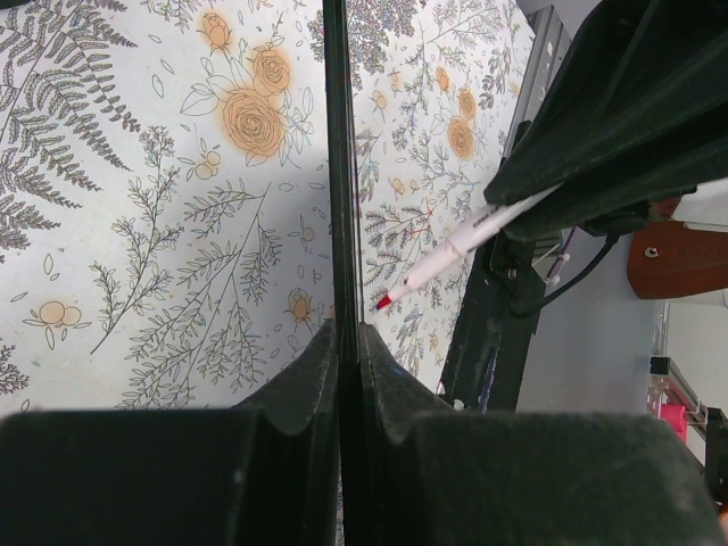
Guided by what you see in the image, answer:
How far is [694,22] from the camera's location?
0.129m

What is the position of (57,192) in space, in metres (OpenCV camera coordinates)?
(-0.138, -0.039, 0.204)

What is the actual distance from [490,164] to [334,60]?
14.61 inches

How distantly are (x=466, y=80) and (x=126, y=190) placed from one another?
34.1 cm

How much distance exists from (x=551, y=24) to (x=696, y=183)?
1.813 ft

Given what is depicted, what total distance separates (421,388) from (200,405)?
7.28 inches

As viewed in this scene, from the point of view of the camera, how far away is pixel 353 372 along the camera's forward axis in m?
0.105

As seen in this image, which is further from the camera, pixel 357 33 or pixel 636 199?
pixel 357 33

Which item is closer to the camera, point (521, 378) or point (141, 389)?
point (141, 389)

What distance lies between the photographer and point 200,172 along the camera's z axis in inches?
9.84

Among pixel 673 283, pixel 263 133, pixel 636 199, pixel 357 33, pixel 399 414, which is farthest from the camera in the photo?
pixel 673 283

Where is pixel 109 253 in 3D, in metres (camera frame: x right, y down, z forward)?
(-0.120, -0.012, 0.216)

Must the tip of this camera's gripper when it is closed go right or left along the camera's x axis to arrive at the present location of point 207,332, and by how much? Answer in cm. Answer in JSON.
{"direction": "left", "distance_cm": 8.0}

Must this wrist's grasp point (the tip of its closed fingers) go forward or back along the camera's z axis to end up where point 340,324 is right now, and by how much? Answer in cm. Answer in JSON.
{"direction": "back", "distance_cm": 4.2}

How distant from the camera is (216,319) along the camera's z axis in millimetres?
250

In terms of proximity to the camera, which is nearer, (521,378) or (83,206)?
(83,206)

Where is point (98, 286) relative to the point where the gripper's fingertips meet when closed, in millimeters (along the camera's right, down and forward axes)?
(-122, -14, 63)

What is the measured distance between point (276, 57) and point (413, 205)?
0.496ft

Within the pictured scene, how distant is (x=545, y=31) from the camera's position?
553mm

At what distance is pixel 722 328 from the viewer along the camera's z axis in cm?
80.2

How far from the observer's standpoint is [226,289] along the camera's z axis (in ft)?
0.835

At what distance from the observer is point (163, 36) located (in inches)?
9.51

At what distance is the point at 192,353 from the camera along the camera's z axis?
23.9cm

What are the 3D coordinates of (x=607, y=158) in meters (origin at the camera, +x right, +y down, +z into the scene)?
(0.072, -0.034, 0.127)

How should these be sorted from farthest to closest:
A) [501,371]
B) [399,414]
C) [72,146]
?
[501,371], [72,146], [399,414]

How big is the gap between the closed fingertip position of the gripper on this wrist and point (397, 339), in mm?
198

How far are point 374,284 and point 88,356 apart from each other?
189 millimetres
